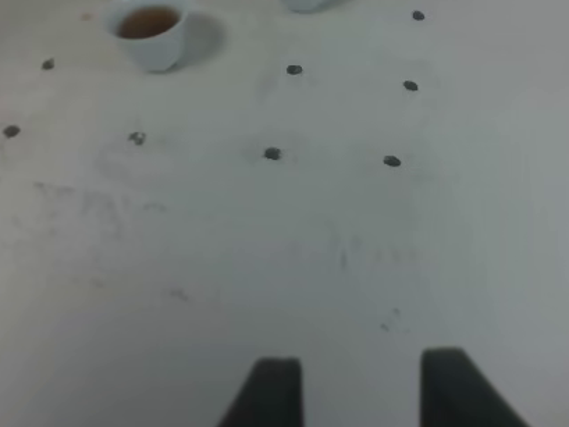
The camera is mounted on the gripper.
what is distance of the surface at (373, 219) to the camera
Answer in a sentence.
The depth of the surface at (373, 219) is 46.7 cm.
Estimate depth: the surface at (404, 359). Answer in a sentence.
Judging by eye, the surface at (404, 359) is 41.2 cm from the camera.
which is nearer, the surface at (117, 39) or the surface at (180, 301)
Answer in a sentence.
Of the surface at (117, 39) and the surface at (180, 301), the shallower in depth is the surface at (180, 301).
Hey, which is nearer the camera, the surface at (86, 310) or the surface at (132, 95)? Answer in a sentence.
Of the surface at (86, 310) and the surface at (132, 95), the camera is closer to the surface at (86, 310).
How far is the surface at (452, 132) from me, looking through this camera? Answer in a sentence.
The range from the camera to the surface at (452, 132) is 50.0 cm.
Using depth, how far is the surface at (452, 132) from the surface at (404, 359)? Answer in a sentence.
The surface at (452, 132) and the surface at (404, 359) are 15.4 cm apart.
